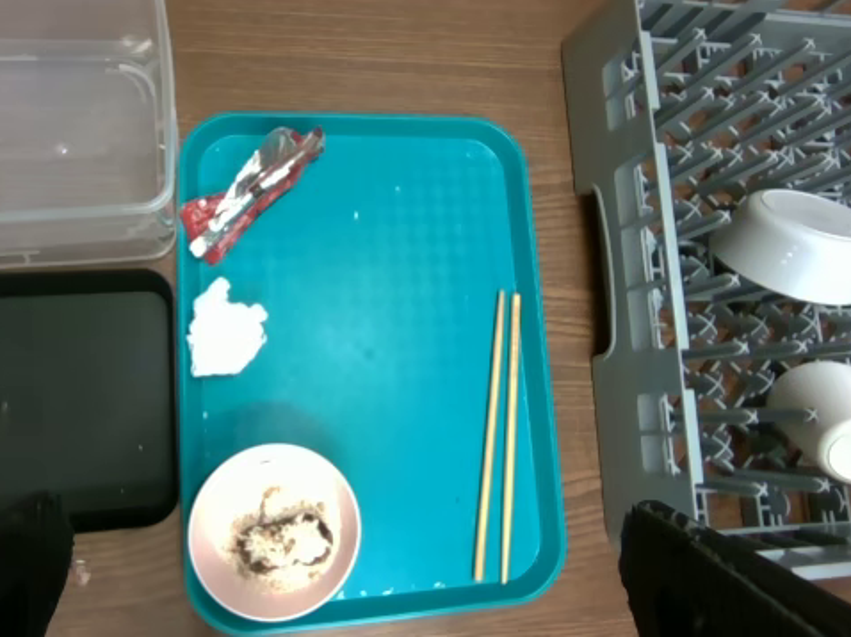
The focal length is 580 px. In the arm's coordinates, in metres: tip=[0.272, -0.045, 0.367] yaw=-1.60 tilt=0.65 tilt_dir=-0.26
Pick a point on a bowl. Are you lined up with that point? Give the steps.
Bowl: pixel (282, 467)
Spot straight below the gripper: (265, 444)
Offset right in the picture ≈ 0.013 m
Offset up in the picture ≈ -0.017 m
Picture right, in the arm's axes = (cos(yaw), sin(yaw)) = (cos(-1.60), sin(-1.60)) = (-0.029, -1.000)
Picture up, in the arm's axes = (-sin(yaw), cos(yaw)) = (1.000, -0.029)
Move = offset right · picture right + offset up · picture up = 0.013 · (-0.029, -1.000) + (-0.017) · (1.000, -0.029) = (-0.017, -0.013) m
Goal = tip + move = (0.272, -0.045) + (-0.017, -0.013) = (0.255, -0.058) m
Length of the move = √((-0.017)² + (-0.013)²) = 0.021 m
Lined up (within 0.02 m)? 0.021 ≥ 0.02, so no
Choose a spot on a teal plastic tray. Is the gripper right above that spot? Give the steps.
Teal plastic tray: pixel (376, 260)
Spot straight below the gripper: (265, 444)
Offset right in the picture ≈ 0.090 m
Offset up in the picture ≈ 0.154 m
Picture right, in the arm's axes = (cos(yaw), sin(yaw)) = (cos(-1.60), sin(-1.60)) = (-0.029, -1.000)
Picture up, in the arm's axes = (-sin(yaw), cos(yaw)) = (1.000, -0.029)
Move = offset right · picture right + offset up · picture up = 0.090 · (-0.029, -1.000) + 0.154 · (1.000, -0.029) = (0.151, -0.094) m
Goal = tip + move = (0.272, -0.045) + (0.151, -0.094) = (0.423, -0.139) m
Length of the move = √(0.151² + (-0.094)²) = 0.178 m
Lined up (within 0.02 m)? 0.178 ≥ 0.02, so no
